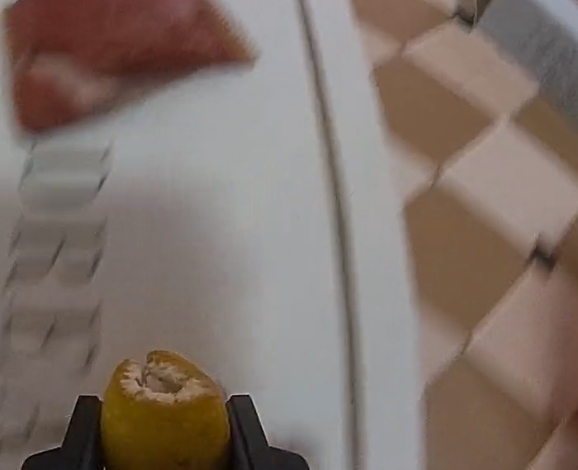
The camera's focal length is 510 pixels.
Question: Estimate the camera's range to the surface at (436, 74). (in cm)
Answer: 19 centimeters or so.

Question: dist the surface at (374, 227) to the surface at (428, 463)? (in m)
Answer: Straight line: 0.07 meters.

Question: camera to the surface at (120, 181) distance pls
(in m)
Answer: 0.14 meters, roughly.

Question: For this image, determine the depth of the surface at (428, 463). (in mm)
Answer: Looks like 129 millimeters.

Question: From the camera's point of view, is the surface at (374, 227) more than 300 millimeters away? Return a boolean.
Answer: false

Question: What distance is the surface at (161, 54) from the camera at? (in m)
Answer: It's 0.15 meters away.

